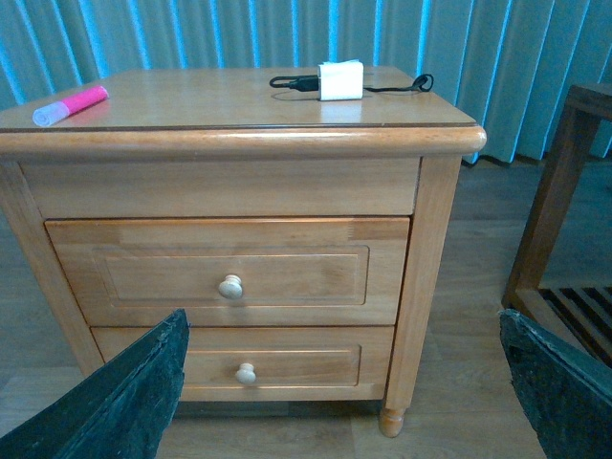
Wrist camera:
[request] Seen in the photo, is the drawer at (307,272) positioned left or right of the pink marker at (48,115)?
[reply] Right.
[request] To place the honey-coloured wooden dresser at (281,214) at the pink marker at (48,115), which direction across the image would it travel, left or right?
[reply] Left.
[request] Image-space vertical direction needed to move the drawer at (307,272) onto the pink marker at (48,115): up or down?
[reply] Up.
[request] Starting from the pink marker at (48,115), which way in the image do you go to reach the honey-coloured wooden dresser at (281,214): up or down?
[reply] Down.
